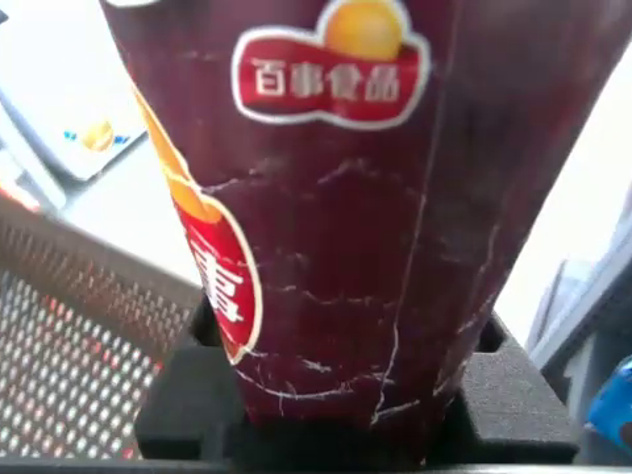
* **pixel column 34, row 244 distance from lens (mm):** 325
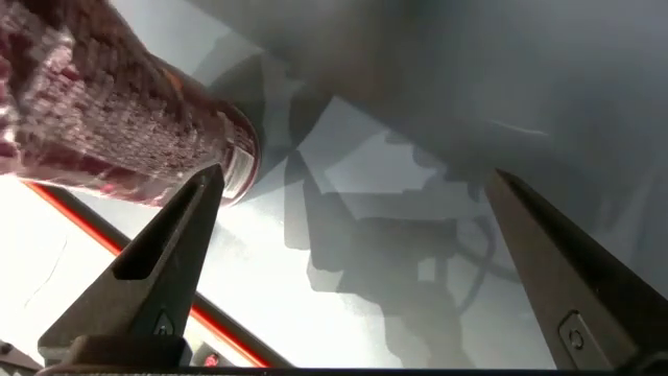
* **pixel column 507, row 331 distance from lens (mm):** 195
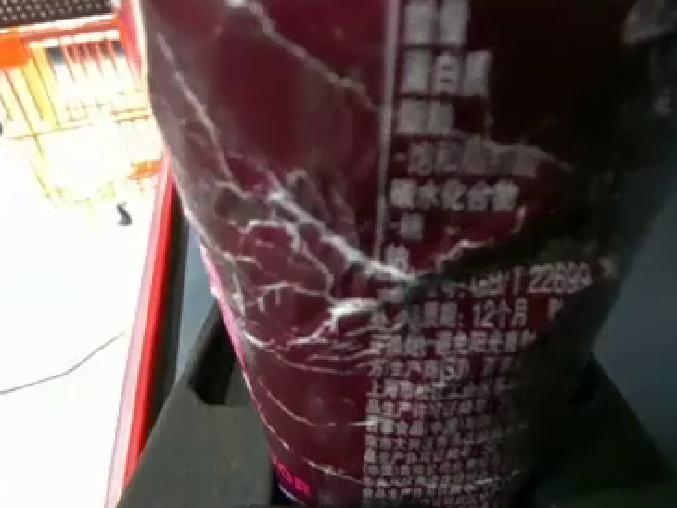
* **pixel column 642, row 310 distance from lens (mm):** 229
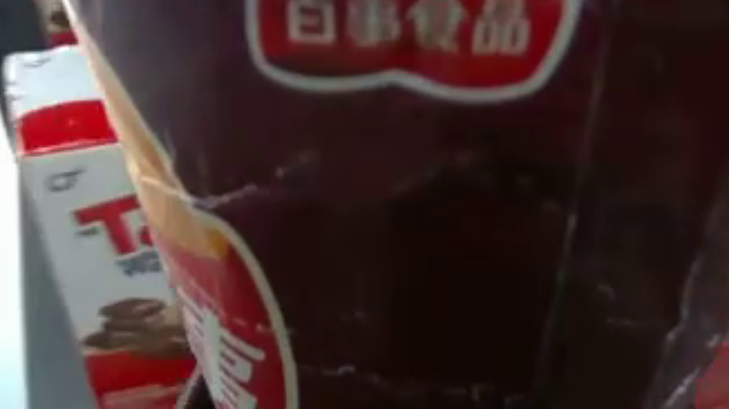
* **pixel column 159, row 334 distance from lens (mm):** 271
